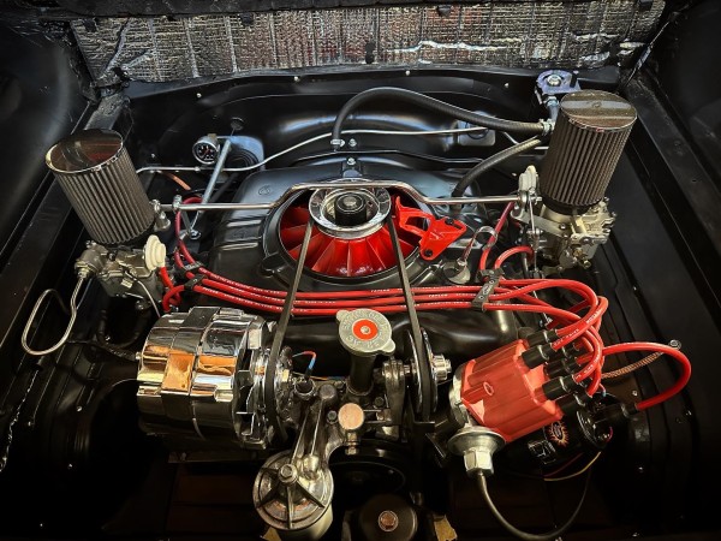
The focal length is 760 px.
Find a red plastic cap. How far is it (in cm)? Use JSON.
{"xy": [507, 393], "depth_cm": 82.4}
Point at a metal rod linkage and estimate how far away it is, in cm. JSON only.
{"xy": [344, 184], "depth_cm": 94.3}
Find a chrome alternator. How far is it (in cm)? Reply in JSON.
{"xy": [212, 378], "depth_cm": 79.9}
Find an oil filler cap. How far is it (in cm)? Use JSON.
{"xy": [365, 332], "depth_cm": 80.0}
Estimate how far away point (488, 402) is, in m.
0.84
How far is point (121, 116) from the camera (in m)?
1.20
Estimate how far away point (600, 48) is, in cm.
124.2
